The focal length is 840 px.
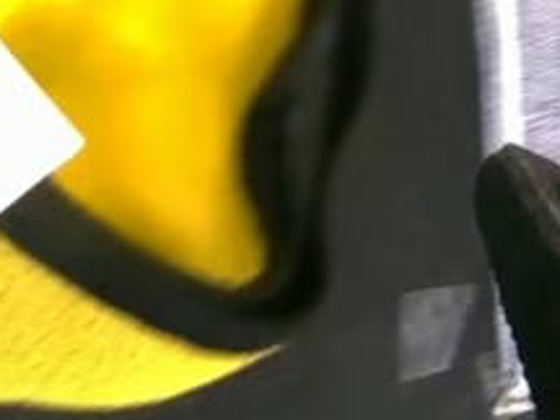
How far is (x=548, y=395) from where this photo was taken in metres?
0.110

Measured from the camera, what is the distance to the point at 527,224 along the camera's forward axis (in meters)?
0.114

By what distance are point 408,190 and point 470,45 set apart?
0.038 m

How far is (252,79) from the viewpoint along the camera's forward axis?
18.1cm

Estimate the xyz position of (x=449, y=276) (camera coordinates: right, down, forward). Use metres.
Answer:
(0.044, 0.018, 0.242)

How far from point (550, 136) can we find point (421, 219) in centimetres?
3.7

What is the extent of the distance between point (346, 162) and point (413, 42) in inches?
1.26

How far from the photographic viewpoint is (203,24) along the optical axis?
17.4 centimetres

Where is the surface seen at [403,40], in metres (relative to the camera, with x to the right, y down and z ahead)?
(0.028, -0.040, 0.212)

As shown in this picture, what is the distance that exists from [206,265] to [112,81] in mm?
45

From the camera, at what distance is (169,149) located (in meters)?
0.177

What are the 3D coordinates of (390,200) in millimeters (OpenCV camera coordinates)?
(26, -2, 226)

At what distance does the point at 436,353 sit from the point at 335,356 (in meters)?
0.031

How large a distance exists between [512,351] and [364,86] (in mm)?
97

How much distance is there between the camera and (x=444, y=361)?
25.2 cm

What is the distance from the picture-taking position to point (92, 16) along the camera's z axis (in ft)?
0.543

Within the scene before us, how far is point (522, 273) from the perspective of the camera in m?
0.116

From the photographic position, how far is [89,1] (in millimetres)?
165
